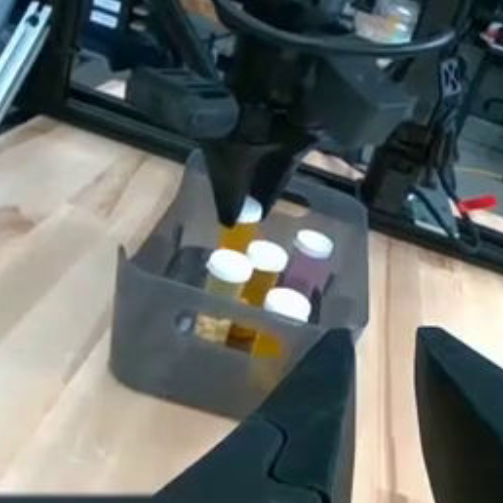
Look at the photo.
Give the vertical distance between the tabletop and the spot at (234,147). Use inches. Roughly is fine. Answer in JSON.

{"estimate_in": 5}

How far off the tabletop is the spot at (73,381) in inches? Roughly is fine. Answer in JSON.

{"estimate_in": 0}

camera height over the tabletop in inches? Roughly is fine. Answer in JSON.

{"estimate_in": 10}

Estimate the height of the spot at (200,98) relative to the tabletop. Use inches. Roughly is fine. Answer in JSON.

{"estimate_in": 6}

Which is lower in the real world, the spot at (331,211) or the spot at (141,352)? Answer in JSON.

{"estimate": "spot at (141,352)"}

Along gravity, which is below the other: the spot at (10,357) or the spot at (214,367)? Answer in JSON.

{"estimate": "spot at (10,357)"}

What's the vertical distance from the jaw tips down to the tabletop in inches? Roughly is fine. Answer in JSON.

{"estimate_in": 8}

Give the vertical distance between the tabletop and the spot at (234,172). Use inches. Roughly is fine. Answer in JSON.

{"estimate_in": 4}

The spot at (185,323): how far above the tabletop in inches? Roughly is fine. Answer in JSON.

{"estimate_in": 2}

